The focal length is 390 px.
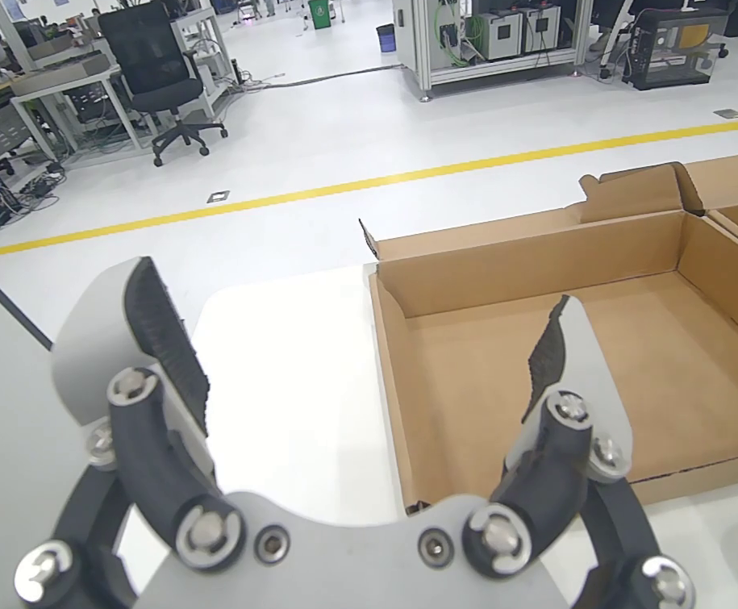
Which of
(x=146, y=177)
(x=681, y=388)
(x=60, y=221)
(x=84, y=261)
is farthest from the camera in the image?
(x=146, y=177)

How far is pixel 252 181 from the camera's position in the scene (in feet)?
7.541

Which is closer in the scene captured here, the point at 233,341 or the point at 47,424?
the point at 233,341

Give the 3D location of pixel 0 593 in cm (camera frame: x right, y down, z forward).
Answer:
(-38.6, 30.6, 36.9)

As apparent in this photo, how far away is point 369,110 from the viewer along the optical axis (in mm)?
2817

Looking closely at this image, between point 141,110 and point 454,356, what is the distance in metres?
3.086

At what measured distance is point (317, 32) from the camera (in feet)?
15.813

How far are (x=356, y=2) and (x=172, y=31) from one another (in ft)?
13.466

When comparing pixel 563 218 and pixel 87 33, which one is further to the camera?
pixel 87 33

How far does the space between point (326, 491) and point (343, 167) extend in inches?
85.60

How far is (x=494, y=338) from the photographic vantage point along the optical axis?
37.5 centimetres

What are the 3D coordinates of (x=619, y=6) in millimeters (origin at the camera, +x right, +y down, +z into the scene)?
(1759, -2080, 2486)

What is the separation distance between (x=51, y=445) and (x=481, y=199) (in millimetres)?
1763

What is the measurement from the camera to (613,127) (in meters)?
2.108

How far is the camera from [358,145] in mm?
2419

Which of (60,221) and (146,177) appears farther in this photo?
(146,177)

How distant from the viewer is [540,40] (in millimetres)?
2653

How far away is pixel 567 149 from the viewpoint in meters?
2.022

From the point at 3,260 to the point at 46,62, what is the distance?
2.058m

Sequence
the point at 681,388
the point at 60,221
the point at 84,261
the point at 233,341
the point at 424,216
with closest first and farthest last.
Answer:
the point at 681,388
the point at 233,341
the point at 424,216
the point at 84,261
the point at 60,221

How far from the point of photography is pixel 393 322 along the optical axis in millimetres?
349

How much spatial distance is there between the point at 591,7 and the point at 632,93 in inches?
29.19

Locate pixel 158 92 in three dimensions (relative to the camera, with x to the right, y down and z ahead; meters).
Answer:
(-1.495, -1.502, 2.528)
